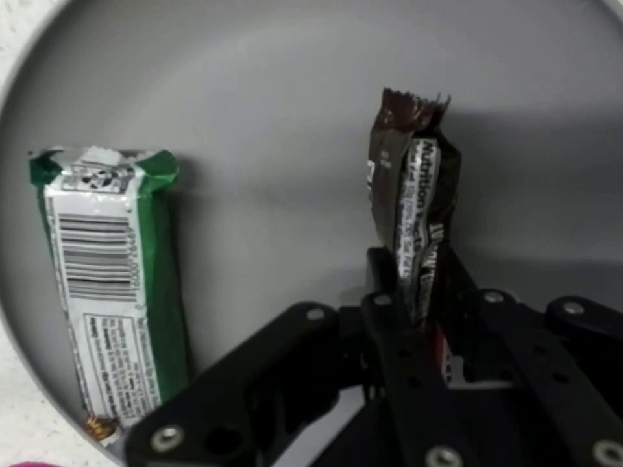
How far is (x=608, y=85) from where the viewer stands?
0.156 m

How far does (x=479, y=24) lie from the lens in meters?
0.153

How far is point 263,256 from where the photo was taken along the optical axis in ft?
0.629

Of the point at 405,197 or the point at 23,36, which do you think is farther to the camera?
the point at 23,36

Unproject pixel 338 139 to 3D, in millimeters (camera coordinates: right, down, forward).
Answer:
(10, -34, 171)

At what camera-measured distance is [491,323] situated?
0.370 ft

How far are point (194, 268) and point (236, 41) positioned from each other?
0.090 metres

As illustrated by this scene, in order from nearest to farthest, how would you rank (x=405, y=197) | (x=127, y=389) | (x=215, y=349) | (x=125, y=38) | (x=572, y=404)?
(x=572, y=404), (x=405, y=197), (x=125, y=38), (x=127, y=389), (x=215, y=349)

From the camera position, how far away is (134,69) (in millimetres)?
164

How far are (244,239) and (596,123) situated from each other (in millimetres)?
135

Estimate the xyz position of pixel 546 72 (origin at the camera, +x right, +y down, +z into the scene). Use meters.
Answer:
(0.079, -0.054, 0.157)

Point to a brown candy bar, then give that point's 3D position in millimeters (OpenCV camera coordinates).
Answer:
[415, 182], at (29, -14, 132)

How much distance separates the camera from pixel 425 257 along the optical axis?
143mm

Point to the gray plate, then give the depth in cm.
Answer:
[270,83], 16.5 cm

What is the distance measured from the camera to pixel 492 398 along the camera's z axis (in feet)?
0.295

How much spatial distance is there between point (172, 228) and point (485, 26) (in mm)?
135

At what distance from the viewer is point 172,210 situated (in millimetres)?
186

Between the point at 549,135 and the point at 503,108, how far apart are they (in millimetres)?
19

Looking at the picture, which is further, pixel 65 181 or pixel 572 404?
pixel 65 181
